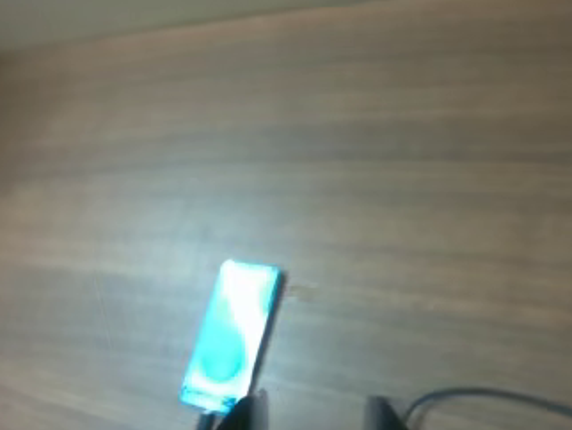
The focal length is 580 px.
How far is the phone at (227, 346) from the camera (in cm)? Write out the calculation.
Real size ≈ 14.8 cm
Edges: (209, 412), (252, 263)
Size in pixels = √((252 − 209)² + (412 − 263)²) = 155 px
Depth = focal length × real size ÷ size in pixels = 580 × 14.8 ÷ 155 = 55.4 cm
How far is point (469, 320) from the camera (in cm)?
48.7
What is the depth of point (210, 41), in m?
0.793
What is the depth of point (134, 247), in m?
0.672
